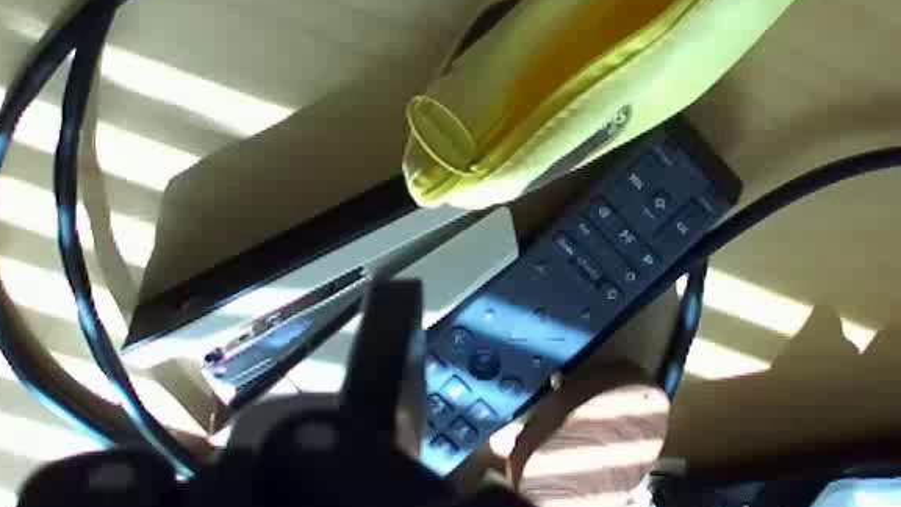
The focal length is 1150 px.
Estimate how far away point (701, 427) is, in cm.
46.0
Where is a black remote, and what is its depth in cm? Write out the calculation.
Pixel: (538, 318)
Edges: (519, 256), (601, 340)
Span in pixels = √((601 - 519)² + (340 - 256)²) = 117 px
Physical span ≈ 4.4 cm
Distance = focal length × physical span / span in pixels = 1150 × 4.4 / 117 = 43.2 cm
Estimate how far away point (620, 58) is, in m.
0.35
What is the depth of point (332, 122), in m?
0.41
